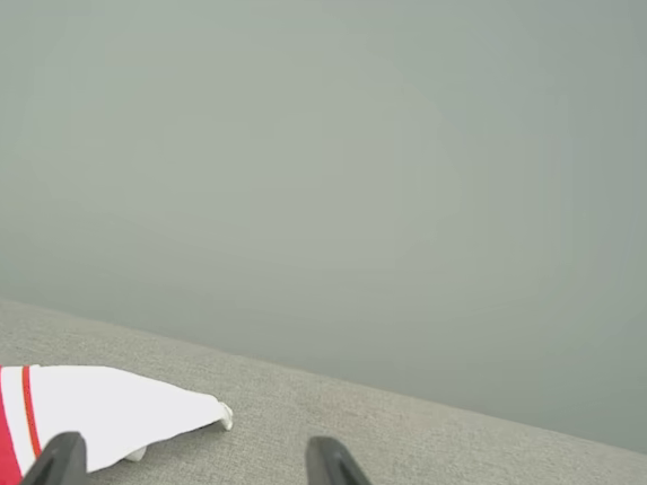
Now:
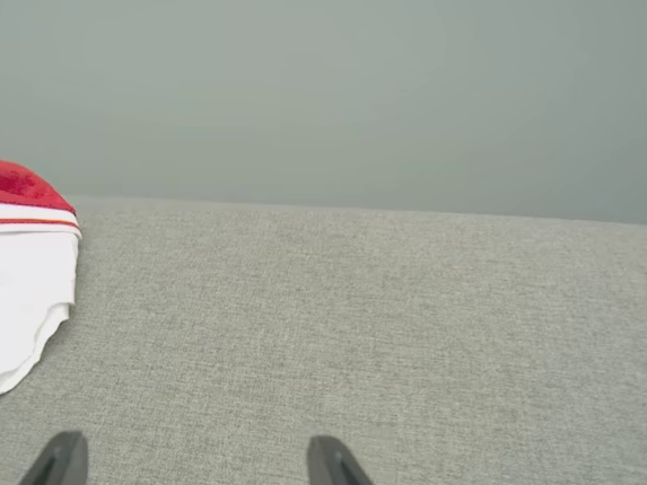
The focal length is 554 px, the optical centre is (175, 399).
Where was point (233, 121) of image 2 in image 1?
[253, 280]
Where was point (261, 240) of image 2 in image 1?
[282, 405]
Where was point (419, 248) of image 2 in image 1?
[423, 439]
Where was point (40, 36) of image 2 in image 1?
[95, 175]
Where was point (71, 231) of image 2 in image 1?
[116, 369]
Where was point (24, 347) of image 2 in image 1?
hidden
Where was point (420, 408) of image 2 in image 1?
out of view
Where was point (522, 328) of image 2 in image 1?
out of view
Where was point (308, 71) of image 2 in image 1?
[328, 254]
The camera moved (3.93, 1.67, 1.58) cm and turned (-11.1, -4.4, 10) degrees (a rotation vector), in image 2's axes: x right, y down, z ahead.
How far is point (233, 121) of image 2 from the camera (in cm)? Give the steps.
Same point in image 1: (253, 280)
Lens distortion: small
With the camera's turn undone = (253, 280) rotated by (11.1, 4.4, -10) degrees = (270, 142)
Parallax in x = 270 − 233 = 37 px
Pixels from centre = 270 − 175 = 95 px
Depth = (focal length × move right − pixels from centre × move ahead) ÷ parallax = (554 × 3.93 − 95 × 1.58) ÷ 37 = (2177.22 − 150.1) ÷ 37 = 2027.12 ÷ 37 = 54.8 cm
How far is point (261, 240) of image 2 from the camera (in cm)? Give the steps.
Same point in image 1: (282, 405)
Lens distortion: small
With the camera's turn undone = (282, 405) rotated by (11.1, 4.4, -10) degrees = (319, 273)
Parallax in x = 319 − 261 = 58 px
Pixels from centre = 319 − 175 = 144 px
Depth = (focal length × move right − pixels from centre × move ahead) ÷ parallax = (554 × 3.93 − 144 × 1.58) ÷ 58 = (2177.22 − 227.52) ÷ 58 = 1949.7 ÷ 58 = 33.6 cm
